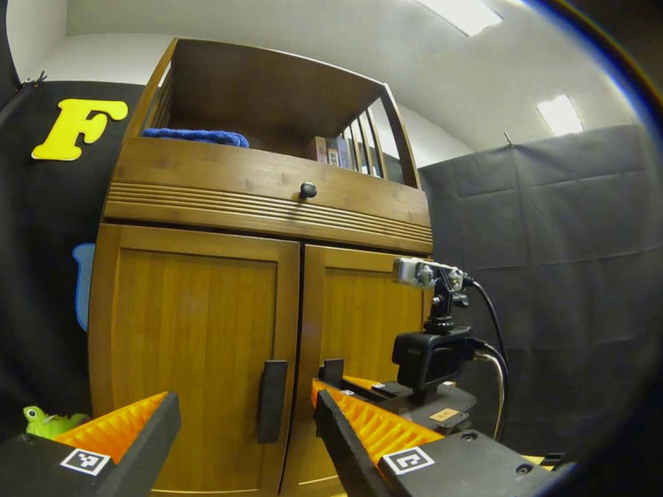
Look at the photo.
Looking at this photo, what's the depth of the shoe cabinet located at (x=261, y=205) in metres? No need to be exact. Reply in plain English. That's 0.41 m.
Which one's nearer, point (x=263, y=302) or point (x=34, y=134)? Reply in plain English. Point (x=263, y=302) is closer.
Hey, which is nearer the camera, point (x=153, y=213) or point (x=298, y=219)? Reply in plain English. That would be point (x=153, y=213).
What depth does the camera see point (x=199, y=314) at in metres? No need to be exact. Reply in plain English. The camera is 0.33 m from point (x=199, y=314).
How far does point (x=252, y=213) lie from the point of view of this shot in metres? No need to be exact. Reply in plain English. It's about 0.40 m away.
Please tell me the depth of point (x=152, y=294) as seen from the camera. In metres, please. No need to be exact. Reply in plain English. I'd estimate 0.30 m.
